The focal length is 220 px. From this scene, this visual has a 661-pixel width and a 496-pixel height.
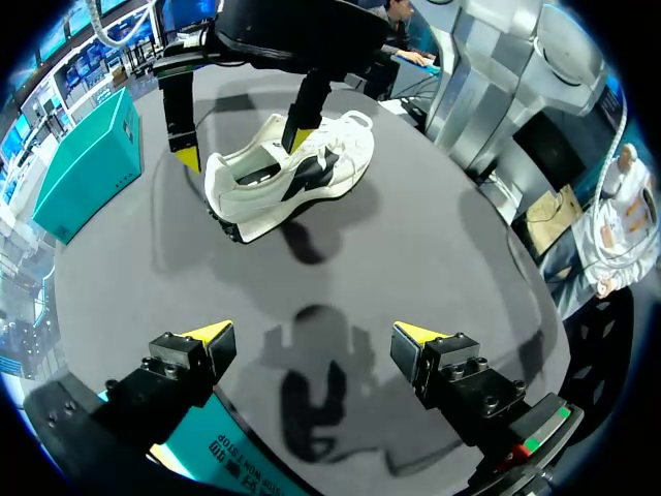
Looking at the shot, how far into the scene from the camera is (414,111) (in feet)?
2.814

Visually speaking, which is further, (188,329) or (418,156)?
(418,156)

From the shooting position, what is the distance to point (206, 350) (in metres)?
0.071

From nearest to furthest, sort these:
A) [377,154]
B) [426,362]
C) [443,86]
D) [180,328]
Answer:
1. [426,362]
2. [180,328]
3. [377,154]
4. [443,86]

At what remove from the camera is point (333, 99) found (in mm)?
470

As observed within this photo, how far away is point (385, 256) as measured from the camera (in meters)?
0.305

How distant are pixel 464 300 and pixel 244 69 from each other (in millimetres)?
927

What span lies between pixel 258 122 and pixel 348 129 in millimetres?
221

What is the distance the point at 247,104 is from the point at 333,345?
554mm

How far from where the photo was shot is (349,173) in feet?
1.032

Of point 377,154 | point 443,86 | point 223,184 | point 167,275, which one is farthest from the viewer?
point 443,86

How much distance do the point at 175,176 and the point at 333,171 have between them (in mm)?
302

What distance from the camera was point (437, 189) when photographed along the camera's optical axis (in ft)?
1.219

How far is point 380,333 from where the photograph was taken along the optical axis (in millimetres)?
260

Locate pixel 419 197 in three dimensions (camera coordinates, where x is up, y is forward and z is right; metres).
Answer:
(0.088, 0.357, 0.171)

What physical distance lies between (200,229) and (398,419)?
0.391 metres

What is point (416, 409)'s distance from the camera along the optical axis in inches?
8.52

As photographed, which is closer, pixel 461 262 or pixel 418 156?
pixel 461 262

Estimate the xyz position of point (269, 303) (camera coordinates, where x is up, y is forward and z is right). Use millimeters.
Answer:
(-70, 264, -69)

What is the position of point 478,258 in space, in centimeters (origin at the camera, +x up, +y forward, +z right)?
(-2.0, 31.9, 27.6)

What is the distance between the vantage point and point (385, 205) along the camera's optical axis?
342 mm

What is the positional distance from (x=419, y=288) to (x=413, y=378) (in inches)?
9.24
